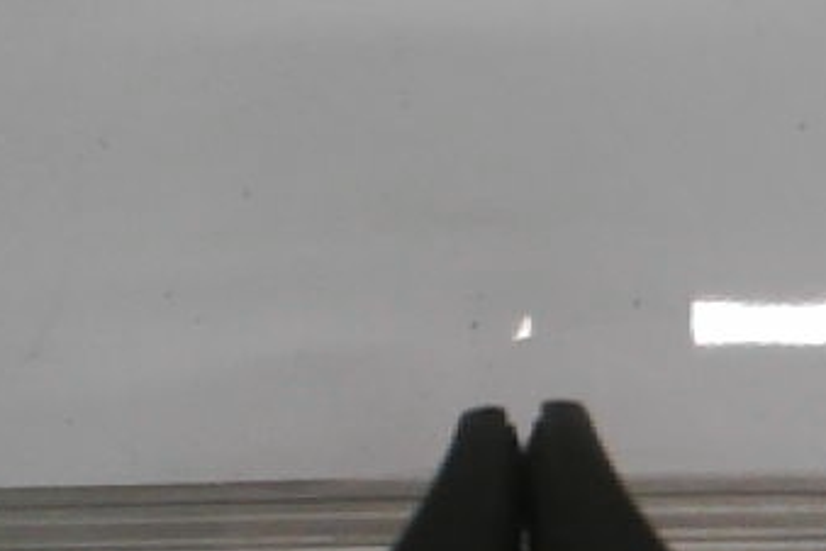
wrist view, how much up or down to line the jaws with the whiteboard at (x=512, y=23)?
30 mm up.
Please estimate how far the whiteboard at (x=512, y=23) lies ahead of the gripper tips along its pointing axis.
69 mm.
